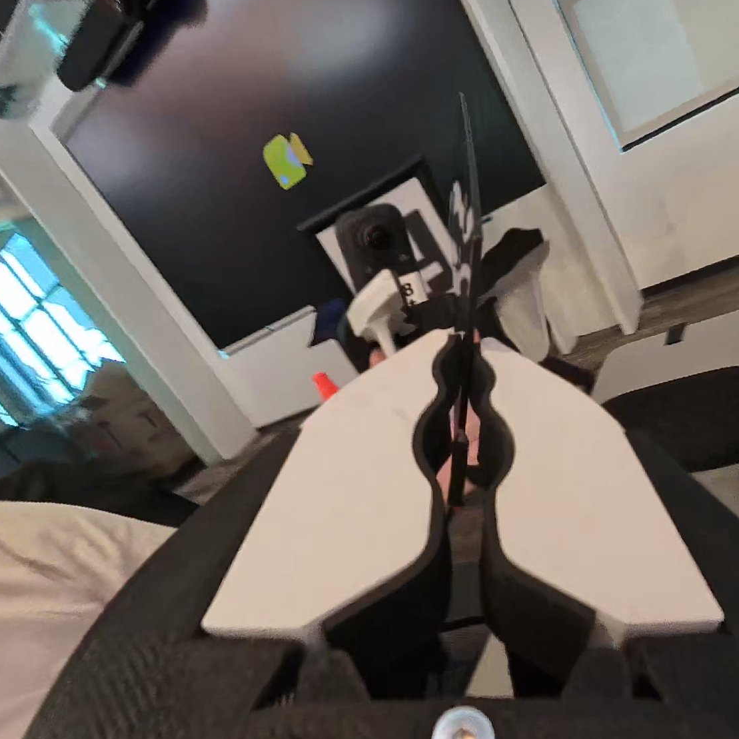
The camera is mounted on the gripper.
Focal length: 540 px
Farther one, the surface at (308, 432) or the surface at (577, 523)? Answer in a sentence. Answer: The surface at (308, 432), it's more distant.
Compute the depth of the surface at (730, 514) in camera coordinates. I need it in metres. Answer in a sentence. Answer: The camera is 0.070 metres from the surface at (730, 514).
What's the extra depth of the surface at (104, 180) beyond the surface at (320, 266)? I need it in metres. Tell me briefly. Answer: Roughly 0.389 metres.
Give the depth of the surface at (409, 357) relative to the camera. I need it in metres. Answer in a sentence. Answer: I'd estimate 0.116 metres.
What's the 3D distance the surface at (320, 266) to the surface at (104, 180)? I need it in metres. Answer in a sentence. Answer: It comes to 0.969 metres.
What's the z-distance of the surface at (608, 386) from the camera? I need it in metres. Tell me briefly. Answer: Approximately 0.581 metres.
